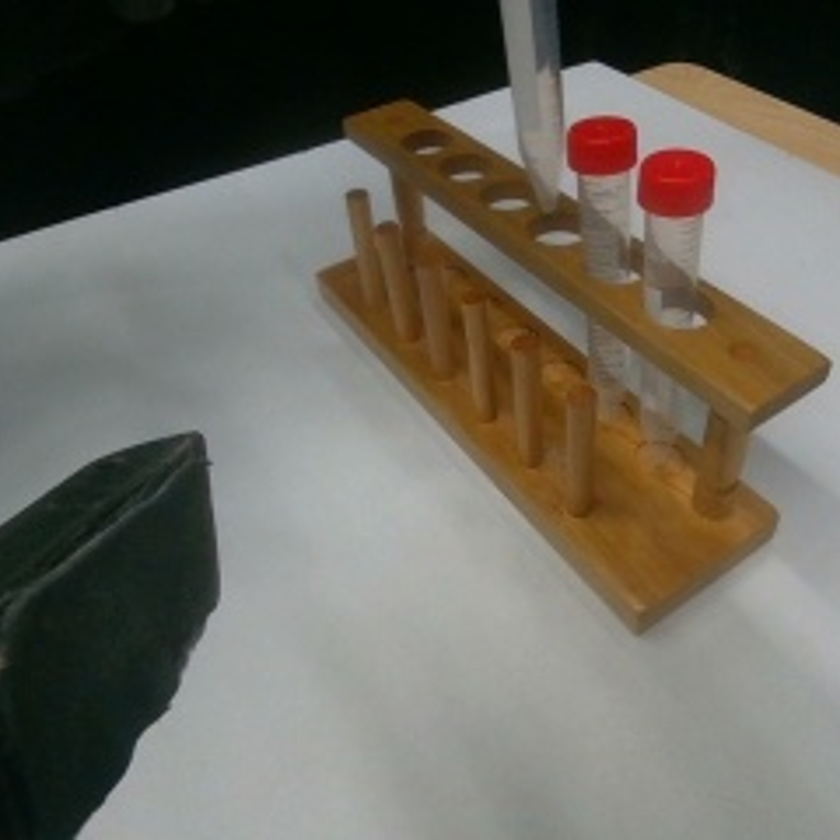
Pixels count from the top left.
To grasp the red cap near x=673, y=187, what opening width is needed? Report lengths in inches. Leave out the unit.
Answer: 0.8
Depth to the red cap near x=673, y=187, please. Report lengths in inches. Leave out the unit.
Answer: 8.1
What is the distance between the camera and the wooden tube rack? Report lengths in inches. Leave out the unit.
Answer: 10.6
